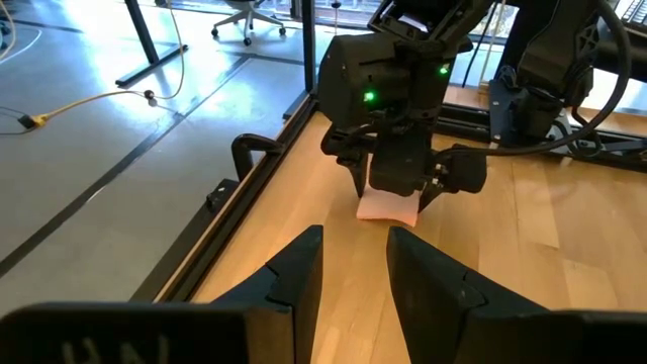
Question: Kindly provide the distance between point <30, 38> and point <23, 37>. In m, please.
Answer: 0.079 m or so.

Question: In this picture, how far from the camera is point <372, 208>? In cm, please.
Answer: It's 43.1 cm away.

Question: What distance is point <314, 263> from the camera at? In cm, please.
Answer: It's 8.2 cm away.

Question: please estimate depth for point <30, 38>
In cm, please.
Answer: Roughly 287.8 cm.

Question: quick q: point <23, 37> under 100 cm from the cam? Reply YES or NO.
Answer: NO

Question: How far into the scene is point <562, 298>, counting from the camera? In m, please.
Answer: Approximately 0.346 m.

